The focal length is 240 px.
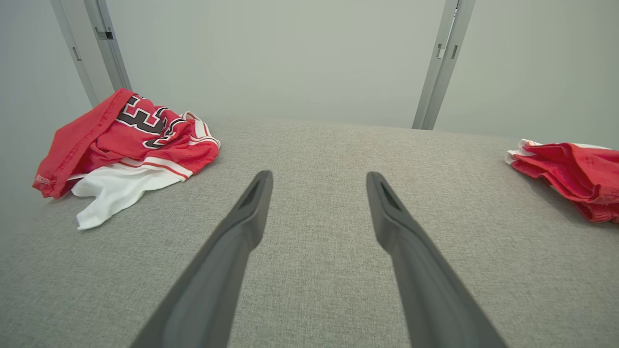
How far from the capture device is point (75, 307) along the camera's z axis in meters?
0.174

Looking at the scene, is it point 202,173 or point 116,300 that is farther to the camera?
point 202,173

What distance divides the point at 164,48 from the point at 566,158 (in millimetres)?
954

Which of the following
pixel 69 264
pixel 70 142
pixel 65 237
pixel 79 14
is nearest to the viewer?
pixel 69 264

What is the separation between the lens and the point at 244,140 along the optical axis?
0.389m

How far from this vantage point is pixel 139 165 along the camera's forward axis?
303 mm

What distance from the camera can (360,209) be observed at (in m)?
0.261

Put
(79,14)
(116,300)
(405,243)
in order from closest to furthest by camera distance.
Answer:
(405,243) → (116,300) → (79,14)

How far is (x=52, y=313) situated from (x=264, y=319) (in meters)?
0.166

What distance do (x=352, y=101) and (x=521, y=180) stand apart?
0.512 meters

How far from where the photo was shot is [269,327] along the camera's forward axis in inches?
6.75

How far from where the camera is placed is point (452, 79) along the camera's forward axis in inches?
27.14

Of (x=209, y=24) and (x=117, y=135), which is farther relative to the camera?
(x=209, y=24)

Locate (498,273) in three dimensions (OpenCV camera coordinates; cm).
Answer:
(16.9, 9.5, 20.4)

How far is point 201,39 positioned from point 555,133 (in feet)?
3.755

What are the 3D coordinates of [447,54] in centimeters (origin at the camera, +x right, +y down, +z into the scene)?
(39.0, -31.7, 65.5)

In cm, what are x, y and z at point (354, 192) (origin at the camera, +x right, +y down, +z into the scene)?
(5.4, 3.1, 28.3)

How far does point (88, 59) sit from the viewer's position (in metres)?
0.670

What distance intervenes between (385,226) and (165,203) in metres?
0.262

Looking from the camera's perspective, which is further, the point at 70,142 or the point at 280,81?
the point at 280,81

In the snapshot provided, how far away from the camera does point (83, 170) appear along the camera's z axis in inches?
11.39

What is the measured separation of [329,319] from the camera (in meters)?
0.176

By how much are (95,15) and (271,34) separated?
53.5 centimetres
